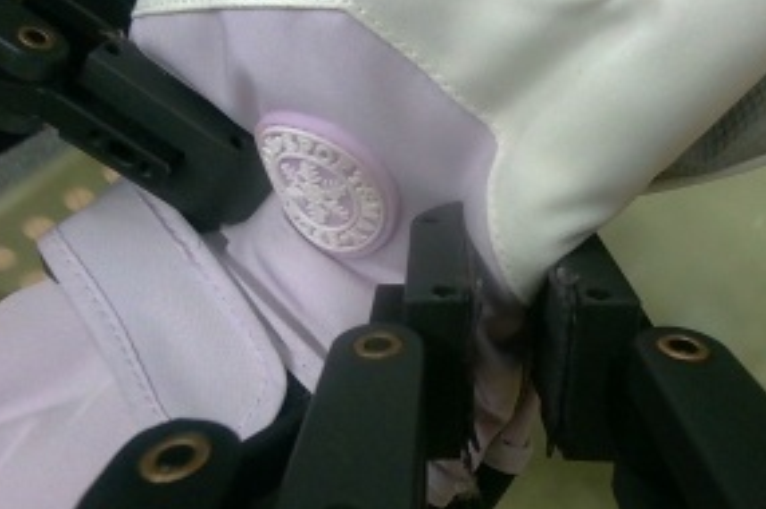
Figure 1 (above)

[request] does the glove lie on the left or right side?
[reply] right
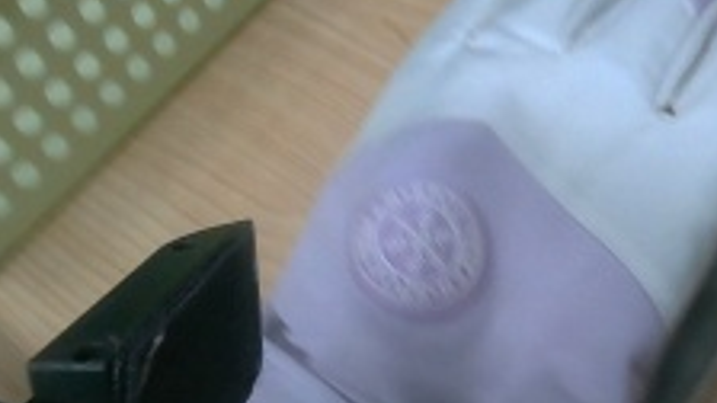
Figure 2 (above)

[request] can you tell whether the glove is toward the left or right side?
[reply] right
